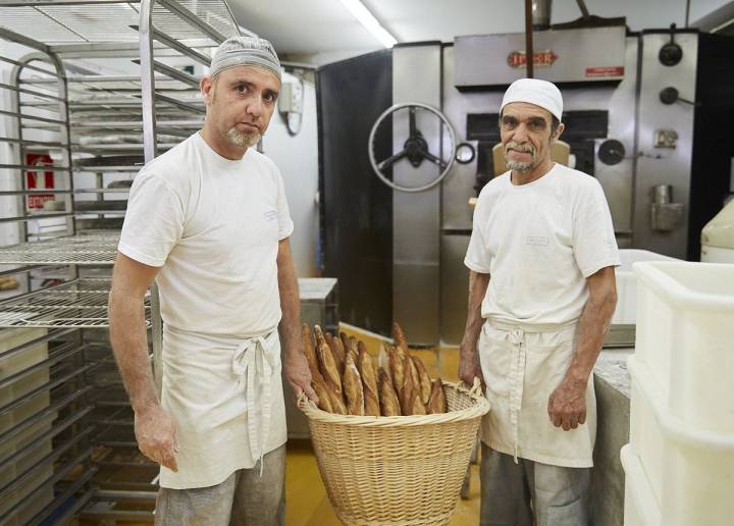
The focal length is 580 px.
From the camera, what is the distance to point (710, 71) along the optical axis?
4277 millimetres

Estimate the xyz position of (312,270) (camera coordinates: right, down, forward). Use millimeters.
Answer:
(-713, 100, 7574)

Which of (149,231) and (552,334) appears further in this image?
(552,334)

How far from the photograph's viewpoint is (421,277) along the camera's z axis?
15.7 ft

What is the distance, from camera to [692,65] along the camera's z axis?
13.9 ft

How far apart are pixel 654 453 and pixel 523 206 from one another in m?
1.01

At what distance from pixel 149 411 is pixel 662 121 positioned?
4.20 m

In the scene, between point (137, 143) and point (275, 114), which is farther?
point (275, 114)

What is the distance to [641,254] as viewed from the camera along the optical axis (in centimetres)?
255

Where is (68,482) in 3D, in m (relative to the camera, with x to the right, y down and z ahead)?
(-1.32, 0.98, 2.57)

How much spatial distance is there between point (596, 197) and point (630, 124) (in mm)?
3064

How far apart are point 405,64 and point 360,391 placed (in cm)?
346

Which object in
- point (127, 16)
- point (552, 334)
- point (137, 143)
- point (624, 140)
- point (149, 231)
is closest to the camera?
point (149, 231)

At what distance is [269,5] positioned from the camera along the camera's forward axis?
582 cm

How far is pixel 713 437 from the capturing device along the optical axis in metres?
0.68

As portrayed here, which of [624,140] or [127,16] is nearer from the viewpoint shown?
[127,16]

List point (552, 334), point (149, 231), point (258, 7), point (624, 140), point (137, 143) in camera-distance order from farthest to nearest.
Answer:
point (258, 7), point (624, 140), point (137, 143), point (552, 334), point (149, 231)

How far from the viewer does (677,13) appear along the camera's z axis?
6172 millimetres

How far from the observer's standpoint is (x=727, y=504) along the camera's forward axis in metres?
0.70

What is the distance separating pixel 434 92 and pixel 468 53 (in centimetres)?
40

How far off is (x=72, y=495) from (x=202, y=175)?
180cm

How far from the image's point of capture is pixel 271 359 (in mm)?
1606

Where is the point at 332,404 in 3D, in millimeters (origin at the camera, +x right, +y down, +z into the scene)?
(-107, 440, 1809)
